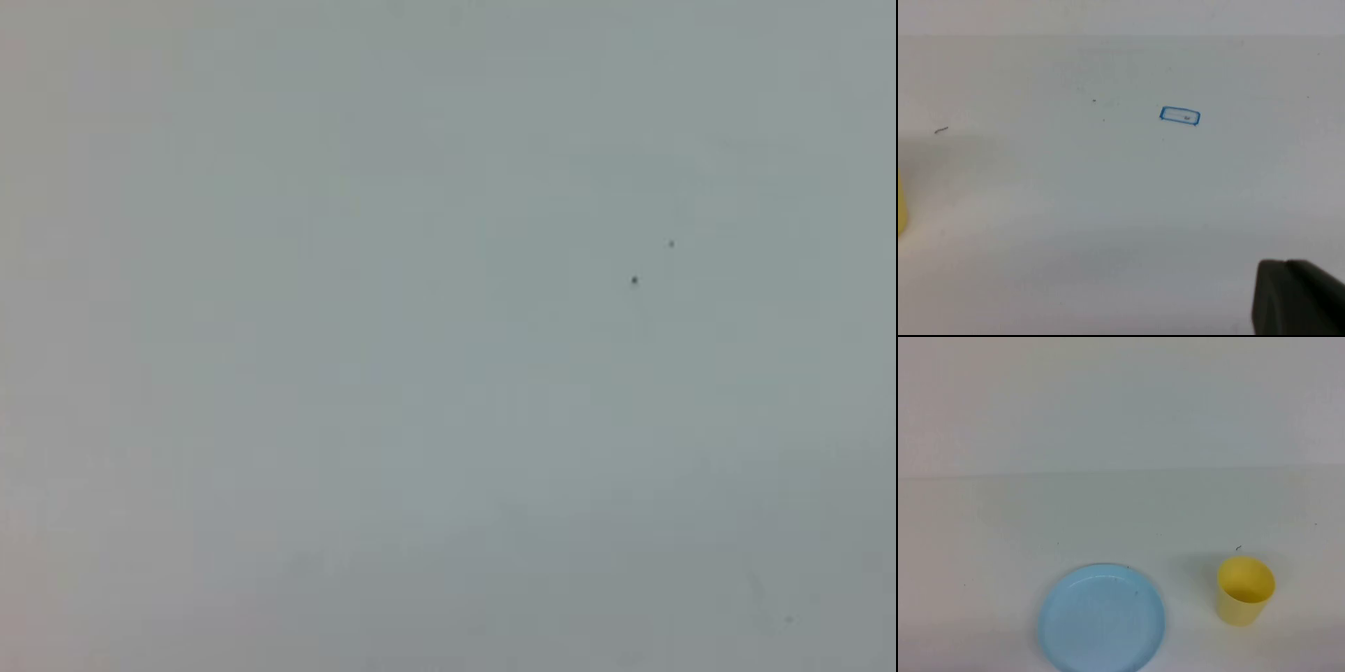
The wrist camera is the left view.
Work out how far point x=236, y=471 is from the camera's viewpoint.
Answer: 364 millimetres
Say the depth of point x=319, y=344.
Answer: 389 millimetres
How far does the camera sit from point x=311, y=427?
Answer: 369 millimetres
